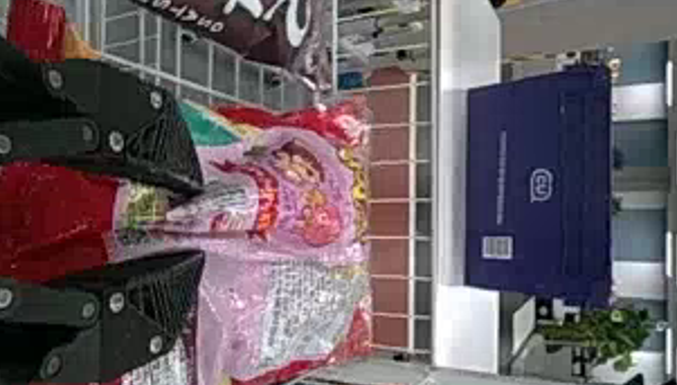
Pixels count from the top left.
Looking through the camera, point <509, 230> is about 112.0 centimeters away.
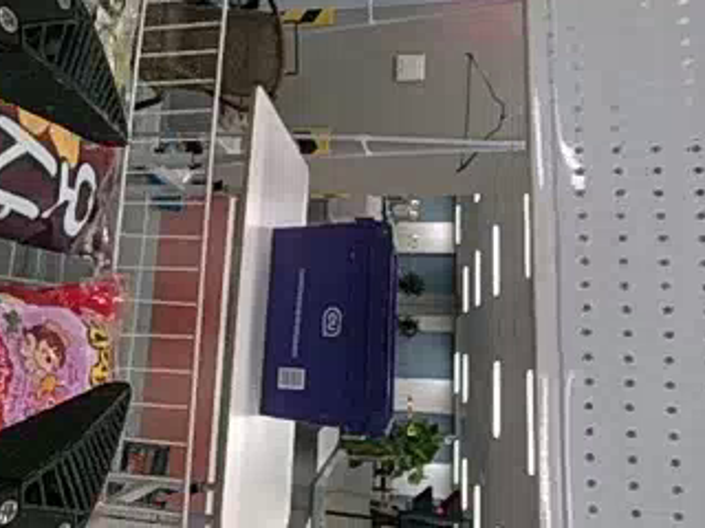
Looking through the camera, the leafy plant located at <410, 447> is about 742.8 centimeters away.
